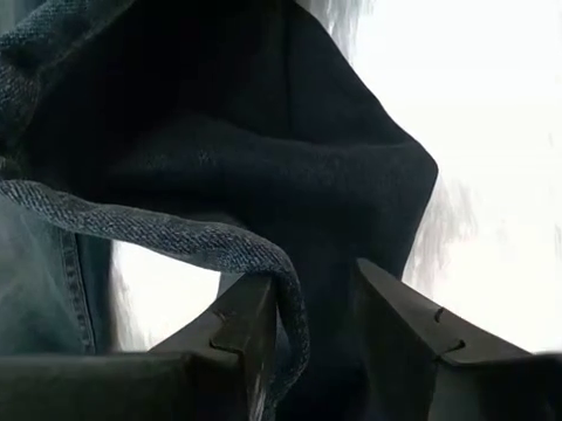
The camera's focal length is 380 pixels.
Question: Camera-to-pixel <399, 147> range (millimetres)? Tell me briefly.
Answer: 212 millimetres, roughly.

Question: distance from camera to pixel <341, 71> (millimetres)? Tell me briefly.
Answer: It's 222 millimetres away.

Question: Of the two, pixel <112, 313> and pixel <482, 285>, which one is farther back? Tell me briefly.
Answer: Pixel <112, 313> is deeper.

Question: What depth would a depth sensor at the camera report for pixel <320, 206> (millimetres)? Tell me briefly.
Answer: It's about 210 millimetres away.

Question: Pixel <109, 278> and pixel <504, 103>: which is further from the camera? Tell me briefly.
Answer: My answer is pixel <109, 278>.

